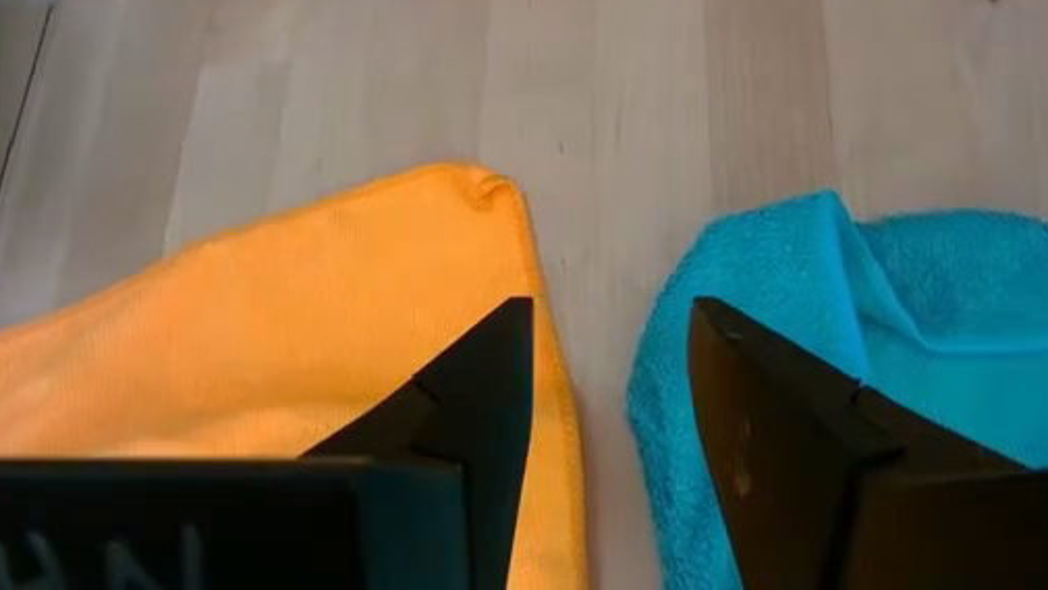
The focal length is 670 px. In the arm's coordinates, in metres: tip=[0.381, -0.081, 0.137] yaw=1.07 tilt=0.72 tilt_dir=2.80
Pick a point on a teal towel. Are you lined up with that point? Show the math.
Teal towel: pixel (876, 341)
Going straight down, the gripper lands at: (636, 412)
Error right in the picture ≈ 0.082 m
Error up in the picture ≈ 0.022 m
Picture right, in the arm's axes = (cos(yaw), sin(yaw)) = (cos(1.07), sin(1.07)) = (0.480, 0.877)
Picture up, in the arm's axes = (-sin(yaw), cos(yaw)) = (-0.877, 0.480)
Move = error right × picture right + error up × picture up = 0.082 × (0.480, 0.877) + 0.022 × (-0.877, 0.480) = (0.020, 0.082) m
Goal = tip + move = (0.381, -0.081) + (0.020, 0.082) = (0.401, 0.001) m
Length of the move = √(0.020² + 0.082²) = 0.084 m
Lined up (within 0.02 m)? 0.084 ≥ 0.02, so no
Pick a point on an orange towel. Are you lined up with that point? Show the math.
Orange towel: pixel (277, 310)
Going straight down, the gripper lands at: (636, 412)
Error right in the picture ≈ -0.143 m
Error up in the picture ≈ 0.044 m
Picture right, in the arm's axes = (cos(yaw), sin(yaw)) = (cos(1.07), sin(1.07)) = (0.480, 0.877)
Picture up, in the arm's axes = (-sin(yaw), cos(yaw)) = (-0.877, 0.480)
Move = error right × picture right + error up × picture up = -0.143 × (0.480, 0.877) + 0.044 × (-0.877, 0.480) = (-0.107, -0.104) m
Goal = tip + move = (0.381, -0.081) + (-0.107, -0.104) = (0.274, -0.185) m
Length of the move = √((-0.107)² + (-0.104)²) = 0.149 m
Lined up (within 0.02 m)? 0.149 ≥ 0.02, so no
